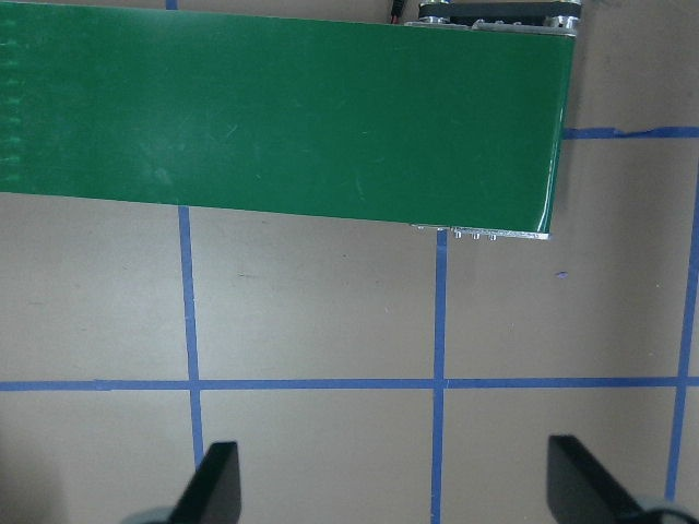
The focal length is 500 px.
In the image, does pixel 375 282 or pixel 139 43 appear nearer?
pixel 139 43

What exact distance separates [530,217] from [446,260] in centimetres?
10.3

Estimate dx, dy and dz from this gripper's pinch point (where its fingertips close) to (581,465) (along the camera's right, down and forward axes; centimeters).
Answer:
(4.5, -0.9, -3.5)

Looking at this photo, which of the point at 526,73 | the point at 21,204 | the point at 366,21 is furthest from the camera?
the point at 21,204

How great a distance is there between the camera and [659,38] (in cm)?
45.3

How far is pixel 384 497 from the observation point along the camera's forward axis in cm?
53.0

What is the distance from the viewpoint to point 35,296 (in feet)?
1.629

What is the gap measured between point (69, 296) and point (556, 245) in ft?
1.567

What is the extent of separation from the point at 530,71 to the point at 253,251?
0.288 m

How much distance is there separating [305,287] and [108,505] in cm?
32.2

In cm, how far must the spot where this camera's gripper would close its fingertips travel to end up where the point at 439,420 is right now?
37.8

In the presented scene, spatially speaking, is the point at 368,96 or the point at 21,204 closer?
the point at 368,96

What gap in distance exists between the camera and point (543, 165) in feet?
1.317

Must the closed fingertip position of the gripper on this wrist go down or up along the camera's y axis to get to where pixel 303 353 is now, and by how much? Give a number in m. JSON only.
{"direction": "down", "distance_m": 0.035}

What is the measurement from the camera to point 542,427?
0.516m

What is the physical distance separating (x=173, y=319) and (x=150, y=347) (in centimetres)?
3.9

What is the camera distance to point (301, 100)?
399mm

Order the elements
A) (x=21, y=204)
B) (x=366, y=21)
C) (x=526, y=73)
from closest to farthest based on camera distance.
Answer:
1. (x=526, y=73)
2. (x=366, y=21)
3. (x=21, y=204)

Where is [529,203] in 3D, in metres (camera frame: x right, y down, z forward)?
(0.139, -0.044, 0.405)

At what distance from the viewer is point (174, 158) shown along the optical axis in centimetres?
40.5

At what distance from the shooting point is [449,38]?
388 mm

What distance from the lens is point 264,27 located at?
1.285 ft

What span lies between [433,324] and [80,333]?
0.351 meters

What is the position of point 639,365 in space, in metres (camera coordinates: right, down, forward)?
(0.283, 0.107, 0.504)

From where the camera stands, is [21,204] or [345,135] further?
[21,204]

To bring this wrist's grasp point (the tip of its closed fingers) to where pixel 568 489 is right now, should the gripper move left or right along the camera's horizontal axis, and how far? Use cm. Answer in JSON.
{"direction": "right", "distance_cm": 4.4}

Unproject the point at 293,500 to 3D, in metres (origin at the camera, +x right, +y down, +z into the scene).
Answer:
(-0.066, 0.255, 0.532)
